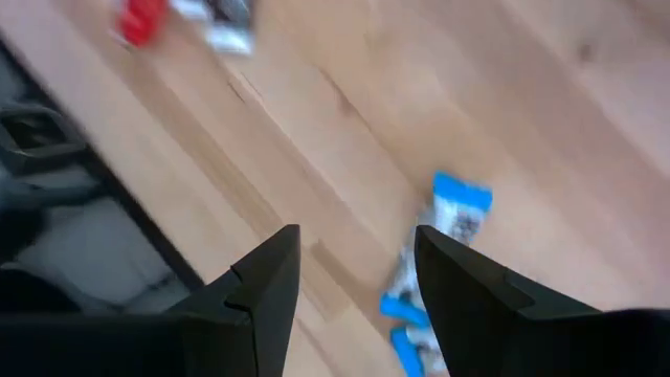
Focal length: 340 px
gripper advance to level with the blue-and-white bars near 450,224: 7 centimetres
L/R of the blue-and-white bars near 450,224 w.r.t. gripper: right
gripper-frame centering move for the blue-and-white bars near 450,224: 5 centimetres right; 3 centimetres down
